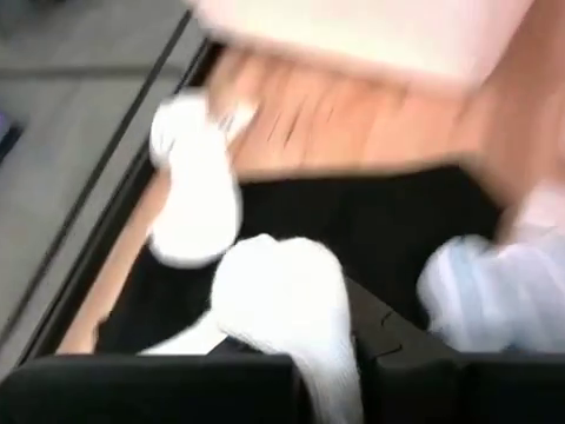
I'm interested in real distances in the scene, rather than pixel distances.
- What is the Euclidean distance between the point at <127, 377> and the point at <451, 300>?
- 22.5 centimeters
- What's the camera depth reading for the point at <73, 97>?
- 232.3 centimeters
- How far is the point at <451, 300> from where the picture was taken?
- 22.5 centimeters
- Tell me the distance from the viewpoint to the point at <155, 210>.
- 39.9 centimeters
